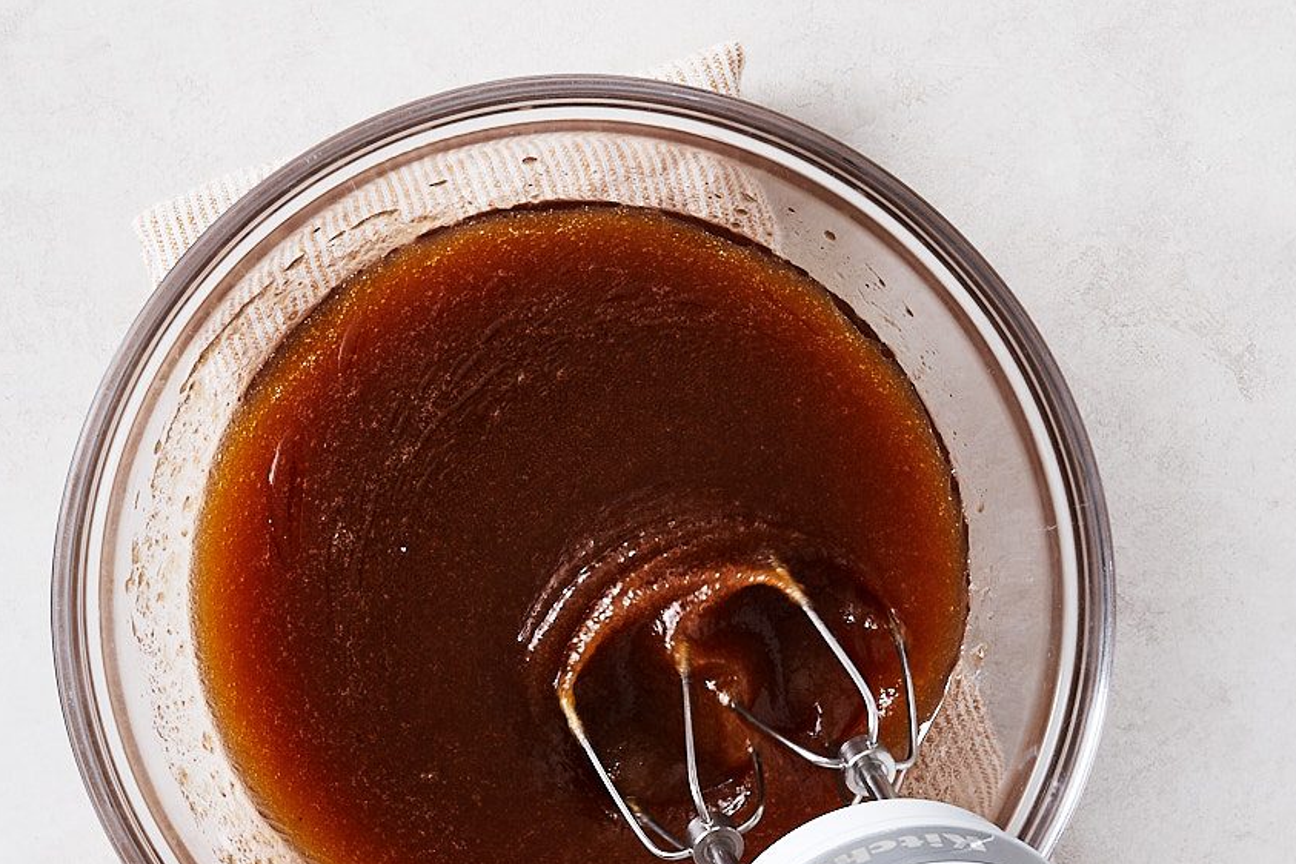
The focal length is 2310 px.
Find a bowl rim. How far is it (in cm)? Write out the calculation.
Pixel: (300, 177)
Edge pixels: (108, 834), (1001, 288)
Size in the image = √((1001 - 108)² + (834 - 288)²) = 1047 px
Real size ≈ 25.3 cm
Depth = focal length × real size / size in the image = 2310 × 25.3 / 1047 = 55.8 cm
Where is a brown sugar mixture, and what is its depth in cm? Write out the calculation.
Pixel: (563, 560)
Edge pixels: (274, 820), (844, 311)
Size in the image = √((844 - 274)² + (820 - 311)²) = 764 px
Real size ≈ 18.6 cm
Depth = focal length × real size / size in the image = 2310 × 18.6 / 764 = 56.2 cm
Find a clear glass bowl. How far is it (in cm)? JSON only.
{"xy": [200, 386], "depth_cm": 57.4}
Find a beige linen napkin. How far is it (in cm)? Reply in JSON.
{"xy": [941, 772], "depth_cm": 57.3}
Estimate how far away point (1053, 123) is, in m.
0.653
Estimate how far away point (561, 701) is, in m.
0.559
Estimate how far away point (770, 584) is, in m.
0.559
